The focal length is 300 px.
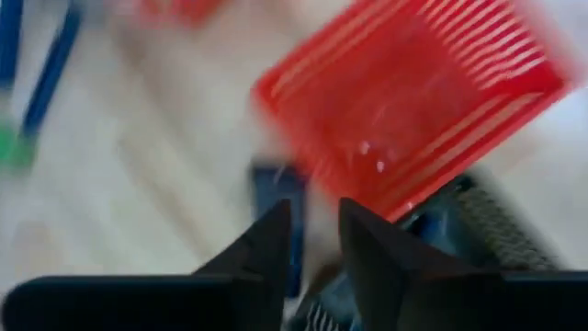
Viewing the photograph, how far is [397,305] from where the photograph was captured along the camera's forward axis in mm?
61

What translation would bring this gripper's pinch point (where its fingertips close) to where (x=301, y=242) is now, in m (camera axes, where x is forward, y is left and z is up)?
(0.127, 0.003, -0.043)

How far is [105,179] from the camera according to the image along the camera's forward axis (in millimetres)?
242

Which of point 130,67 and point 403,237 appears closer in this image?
point 403,237

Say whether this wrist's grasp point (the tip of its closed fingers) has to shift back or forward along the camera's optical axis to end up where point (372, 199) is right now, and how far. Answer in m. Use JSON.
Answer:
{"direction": "forward", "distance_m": 0.106}

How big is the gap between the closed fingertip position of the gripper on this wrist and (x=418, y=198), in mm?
96

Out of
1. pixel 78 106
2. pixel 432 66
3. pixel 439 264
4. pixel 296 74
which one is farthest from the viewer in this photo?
pixel 78 106

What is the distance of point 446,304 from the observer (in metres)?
0.045

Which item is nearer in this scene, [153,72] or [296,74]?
[296,74]

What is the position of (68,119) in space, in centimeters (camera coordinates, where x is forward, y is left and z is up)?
(24.0, 18.2, 3.6)

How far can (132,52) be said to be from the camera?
0.234 meters

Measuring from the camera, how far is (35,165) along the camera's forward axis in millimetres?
244

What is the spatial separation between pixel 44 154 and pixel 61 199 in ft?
0.129

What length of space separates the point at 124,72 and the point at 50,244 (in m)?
0.157

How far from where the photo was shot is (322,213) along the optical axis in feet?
0.770

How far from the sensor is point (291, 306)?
0.239 m

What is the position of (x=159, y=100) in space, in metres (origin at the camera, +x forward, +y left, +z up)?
(0.236, 0.105, 0.050)

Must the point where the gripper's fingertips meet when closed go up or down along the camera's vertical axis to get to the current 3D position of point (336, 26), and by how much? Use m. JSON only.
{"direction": "up", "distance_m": 0.101}

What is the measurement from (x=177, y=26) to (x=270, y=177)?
138 millimetres

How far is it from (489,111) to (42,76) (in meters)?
0.330

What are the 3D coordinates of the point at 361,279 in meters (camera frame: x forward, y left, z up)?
(0.082, -0.019, -0.032)

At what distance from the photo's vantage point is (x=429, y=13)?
0.703 feet

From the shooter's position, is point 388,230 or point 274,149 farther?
point 274,149

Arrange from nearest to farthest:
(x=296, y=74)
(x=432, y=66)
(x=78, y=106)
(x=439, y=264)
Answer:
(x=439, y=264)
(x=296, y=74)
(x=432, y=66)
(x=78, y=106)

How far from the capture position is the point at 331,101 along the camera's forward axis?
0.741ft

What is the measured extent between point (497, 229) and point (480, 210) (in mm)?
19

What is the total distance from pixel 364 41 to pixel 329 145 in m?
0.079
